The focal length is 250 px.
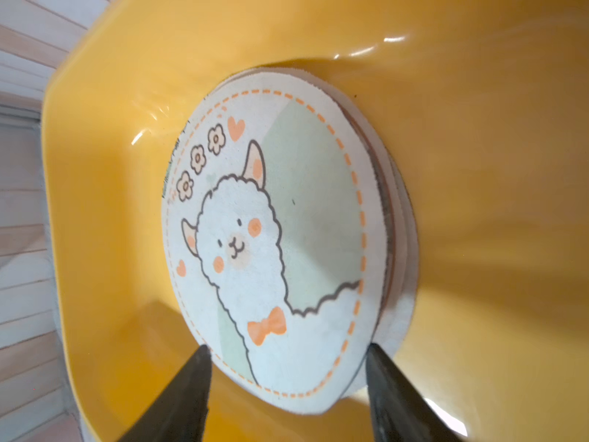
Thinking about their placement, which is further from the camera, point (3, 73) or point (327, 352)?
point (3, 73)

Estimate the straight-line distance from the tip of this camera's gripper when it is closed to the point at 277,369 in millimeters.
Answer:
51

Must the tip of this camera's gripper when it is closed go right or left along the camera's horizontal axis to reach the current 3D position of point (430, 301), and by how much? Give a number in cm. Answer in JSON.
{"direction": "right", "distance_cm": 6.1}

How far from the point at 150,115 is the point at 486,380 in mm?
271

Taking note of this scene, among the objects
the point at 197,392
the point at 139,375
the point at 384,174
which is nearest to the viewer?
the point at 197,392

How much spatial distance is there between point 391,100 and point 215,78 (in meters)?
0.112

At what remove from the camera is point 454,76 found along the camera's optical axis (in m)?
0.097

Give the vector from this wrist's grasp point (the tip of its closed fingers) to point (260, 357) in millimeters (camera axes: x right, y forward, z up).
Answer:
(-20, 50, -25)

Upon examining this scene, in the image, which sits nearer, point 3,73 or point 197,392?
point 197,392

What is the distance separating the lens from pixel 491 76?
9.0cm

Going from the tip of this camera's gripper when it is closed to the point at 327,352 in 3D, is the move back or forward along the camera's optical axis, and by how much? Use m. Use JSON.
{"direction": "forward", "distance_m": 0.022}

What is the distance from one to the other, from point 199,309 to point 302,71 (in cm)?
16.1

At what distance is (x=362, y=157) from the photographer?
0.100 m

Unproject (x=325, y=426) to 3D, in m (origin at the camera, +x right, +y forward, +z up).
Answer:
(0.019, 0.150, -0.115)

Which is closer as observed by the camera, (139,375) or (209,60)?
(209,60)

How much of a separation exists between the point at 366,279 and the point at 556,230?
6.6cm

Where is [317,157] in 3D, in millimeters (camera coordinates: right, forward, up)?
(10, 113, 27)

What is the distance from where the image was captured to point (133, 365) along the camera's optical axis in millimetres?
231

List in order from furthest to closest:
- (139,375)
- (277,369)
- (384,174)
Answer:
(139,375)
(277,369)
(384,174)

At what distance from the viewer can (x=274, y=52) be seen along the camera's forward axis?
0.133 metres

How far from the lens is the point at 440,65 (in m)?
0.099

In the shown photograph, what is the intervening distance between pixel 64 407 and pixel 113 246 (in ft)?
2.183

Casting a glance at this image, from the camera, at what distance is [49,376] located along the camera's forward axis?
0.577m

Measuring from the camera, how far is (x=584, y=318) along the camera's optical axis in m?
0.084

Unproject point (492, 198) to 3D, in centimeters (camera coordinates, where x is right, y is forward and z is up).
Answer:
(7.5, 9.4, 0.8)

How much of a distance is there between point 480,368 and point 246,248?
0.396 feet

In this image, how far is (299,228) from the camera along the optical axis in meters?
0.122
